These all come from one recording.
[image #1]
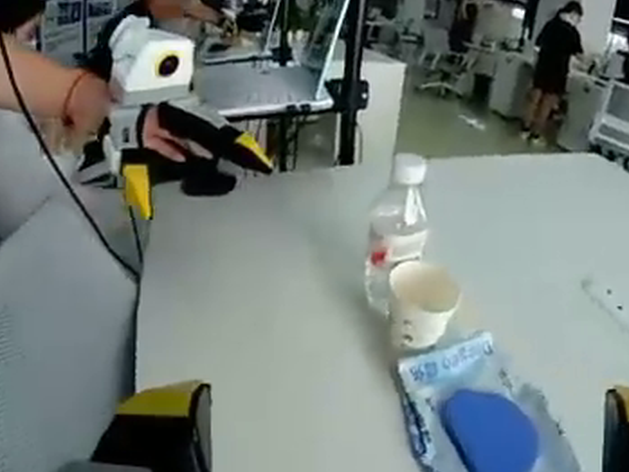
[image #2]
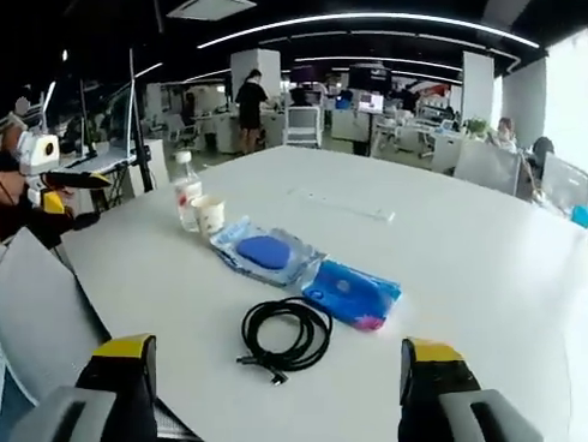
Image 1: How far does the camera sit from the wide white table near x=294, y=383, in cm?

34.9 centimetres

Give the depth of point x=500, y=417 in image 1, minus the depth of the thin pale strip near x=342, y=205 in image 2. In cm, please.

-38.5 centimetres

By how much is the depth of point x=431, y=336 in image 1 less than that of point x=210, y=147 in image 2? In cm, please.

443.5 centimetres

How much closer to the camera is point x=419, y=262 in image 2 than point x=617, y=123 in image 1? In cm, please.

166.3 centimetres

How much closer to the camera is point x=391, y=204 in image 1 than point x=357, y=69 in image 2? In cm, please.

266.7 centimetres

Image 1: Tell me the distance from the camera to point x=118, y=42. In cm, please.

28.5 centimetres

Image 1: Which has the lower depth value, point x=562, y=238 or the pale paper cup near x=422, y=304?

the pale paper cup near x=422, y=304

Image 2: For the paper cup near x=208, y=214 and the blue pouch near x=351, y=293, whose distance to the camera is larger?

the paper cup

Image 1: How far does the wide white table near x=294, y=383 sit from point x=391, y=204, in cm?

19.6 centimetres

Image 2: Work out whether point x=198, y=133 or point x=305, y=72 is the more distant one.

point x=198, y=133

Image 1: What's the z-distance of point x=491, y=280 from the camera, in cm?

46.4 centimetres

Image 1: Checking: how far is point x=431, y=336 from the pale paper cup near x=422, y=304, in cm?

4.2 centimetres

